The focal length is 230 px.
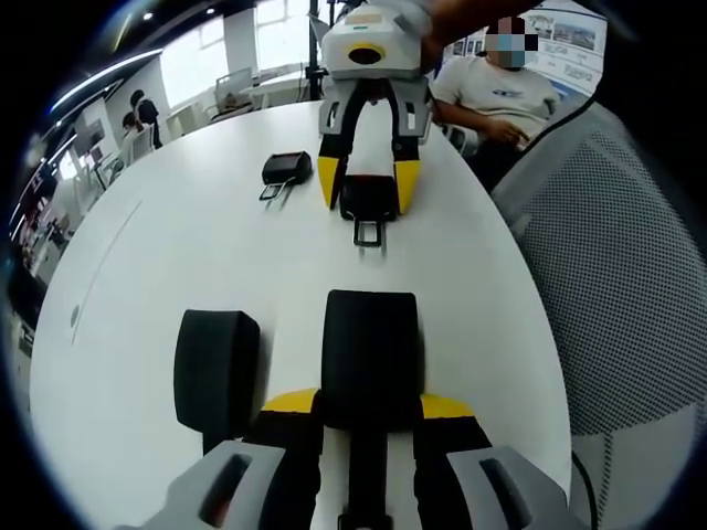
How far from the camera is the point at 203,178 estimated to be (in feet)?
0.90

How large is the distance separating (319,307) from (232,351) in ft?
0.22

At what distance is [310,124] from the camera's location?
0.38 metres

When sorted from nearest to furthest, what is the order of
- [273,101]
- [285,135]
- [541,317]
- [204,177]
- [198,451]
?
1. [198,451]
2. [541,317]
3. [204,177]
4. [285,135]
5. [273,101]

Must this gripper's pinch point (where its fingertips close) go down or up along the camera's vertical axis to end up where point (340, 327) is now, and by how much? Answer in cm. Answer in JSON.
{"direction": "up", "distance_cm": 3.6}

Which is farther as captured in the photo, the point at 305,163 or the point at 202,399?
the point at 305,163

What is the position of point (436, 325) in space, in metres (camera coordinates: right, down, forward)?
(0.049, 0.029, 0.150)

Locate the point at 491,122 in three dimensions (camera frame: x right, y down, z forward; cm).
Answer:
(44.7, -56.7, 58.9)

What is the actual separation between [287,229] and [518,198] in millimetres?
248

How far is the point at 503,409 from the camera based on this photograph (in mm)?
115

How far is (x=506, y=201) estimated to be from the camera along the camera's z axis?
0.23 m

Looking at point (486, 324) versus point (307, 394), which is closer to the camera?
point (307, 394)

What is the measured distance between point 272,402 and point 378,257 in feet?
0.42

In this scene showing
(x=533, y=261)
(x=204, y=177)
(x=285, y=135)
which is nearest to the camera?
(x=533, y=261)

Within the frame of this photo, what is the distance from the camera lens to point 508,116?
1.896 feet

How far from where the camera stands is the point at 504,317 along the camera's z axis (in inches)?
6.00

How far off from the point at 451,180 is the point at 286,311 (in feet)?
0.78

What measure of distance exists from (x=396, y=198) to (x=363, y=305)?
0.12 m

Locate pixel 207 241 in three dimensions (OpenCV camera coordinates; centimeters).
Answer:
(-15.8, -4.2, 19.4)

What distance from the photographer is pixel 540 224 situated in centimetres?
18.6

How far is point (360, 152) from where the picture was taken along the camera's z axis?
0.29 metres

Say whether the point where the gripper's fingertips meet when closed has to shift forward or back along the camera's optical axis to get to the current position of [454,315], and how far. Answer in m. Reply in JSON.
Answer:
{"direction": "forward", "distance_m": 0.039}

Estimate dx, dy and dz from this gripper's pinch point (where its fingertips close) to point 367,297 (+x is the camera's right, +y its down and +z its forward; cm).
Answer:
(-0.2, -5.0, 1.0)

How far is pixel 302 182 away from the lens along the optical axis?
0.24 metres

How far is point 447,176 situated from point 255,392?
298 millimetres

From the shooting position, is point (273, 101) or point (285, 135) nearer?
point (285, 135)

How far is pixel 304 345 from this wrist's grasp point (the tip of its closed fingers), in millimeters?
53
